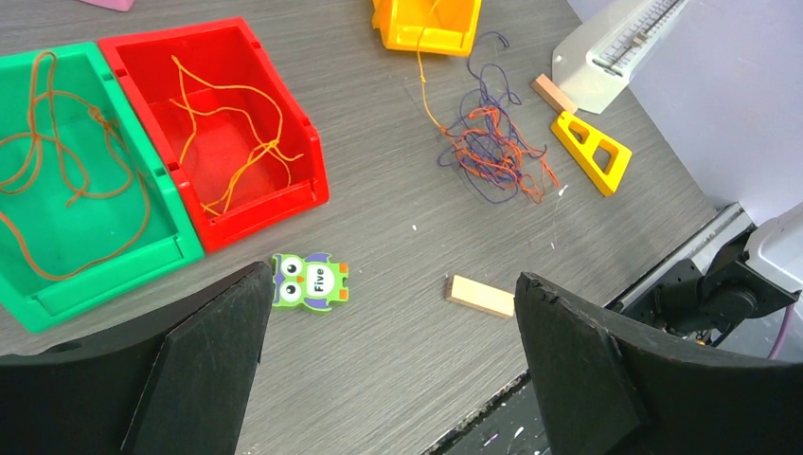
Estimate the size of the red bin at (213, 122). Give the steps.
Actual span ≈ 18.4 cm
Opposite edges: (176, 28), (277, 221)
Apparent span = √((277 - 176)² + (221 - 28)²) = 218 px
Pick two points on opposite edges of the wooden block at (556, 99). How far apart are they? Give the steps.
Actual span ≈ 7.1 cm
Opposite edges: (536, 78), (570, 113)
Apparent span = √((570 - 536)² + (113 - 78)²) = 49 px
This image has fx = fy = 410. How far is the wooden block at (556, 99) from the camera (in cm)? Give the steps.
Depth = focal length × actual span / apparent span = 410 × 7.1 / 49 = 59.4 cm
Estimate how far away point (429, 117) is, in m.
0.52
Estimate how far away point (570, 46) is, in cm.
62.0
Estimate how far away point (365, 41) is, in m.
0.52
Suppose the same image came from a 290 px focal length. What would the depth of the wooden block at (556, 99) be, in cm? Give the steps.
Depth = focal length × actual span / apparent span = 290 × 7.1 / 49 = 42.0 cm
